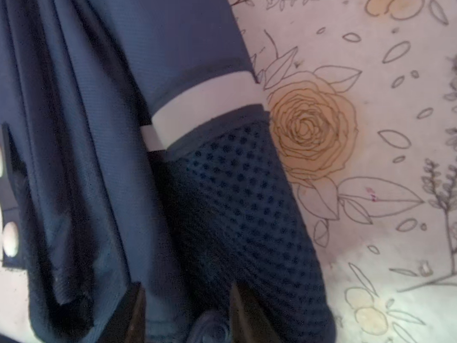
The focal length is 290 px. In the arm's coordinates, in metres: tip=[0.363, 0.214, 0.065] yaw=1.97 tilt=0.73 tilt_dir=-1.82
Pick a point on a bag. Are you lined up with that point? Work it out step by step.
Bag: pixel (85, 166)
Going straight down, the gripper lands at: (246, 244)
Offset right in the picture ≈ -0.042 m
Offset up in the picture ≈ 0.038 m
Picture right, in the arm's axes = (cos(yaw), sin(yaw)) = (cos(1.97), sin(1.97)) = (-0.389, 0.921)
Picture up, in the arm's axes = (-sin(yaw), cos(yaw)) = (-0.921, -0.389)
Move = offset right · picture right + offset up · picture up = -0.042 · (-0.389, 0.921) + 0.038 · (-0.921, -0.389) = (-0.019, -0.053) m
Target = tip + move = (0.363, 0.214) + (-0.019, -0.053) = (0.344, 0.161) m
Distance to move = √((-0.019)² + (-0.053)²) = 0.056 m
Lined up (within 0.02 m)? 0.056 ≥ 0.02, so no
